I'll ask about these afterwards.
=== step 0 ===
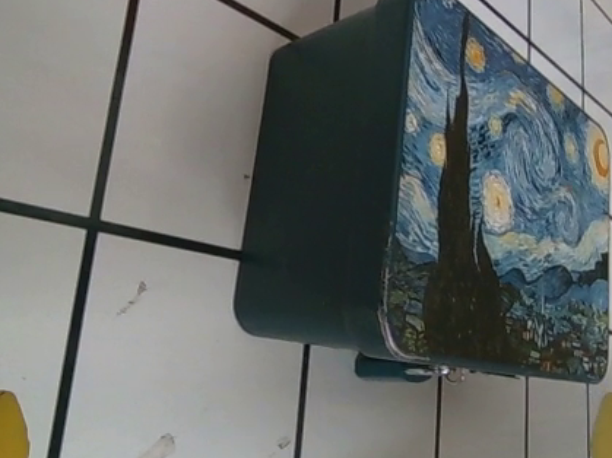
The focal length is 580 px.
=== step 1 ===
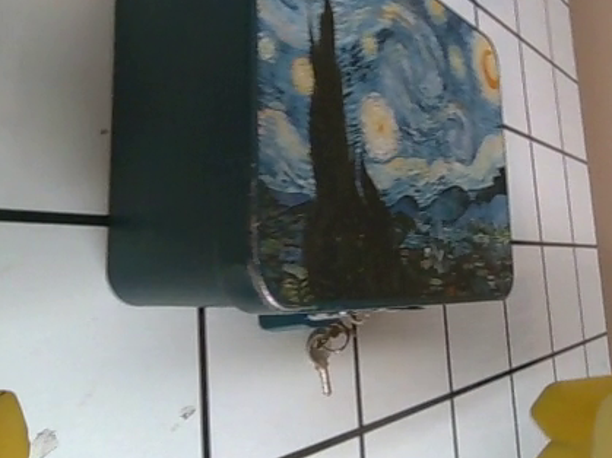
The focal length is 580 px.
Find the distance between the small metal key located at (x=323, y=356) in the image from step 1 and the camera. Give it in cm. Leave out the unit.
27.8
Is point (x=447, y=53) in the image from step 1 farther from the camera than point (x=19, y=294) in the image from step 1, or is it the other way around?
point (x=447, y=53) in the image from step 1
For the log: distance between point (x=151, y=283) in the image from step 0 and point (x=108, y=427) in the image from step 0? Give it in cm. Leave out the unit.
4.7
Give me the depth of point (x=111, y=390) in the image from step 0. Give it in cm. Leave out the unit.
18.4
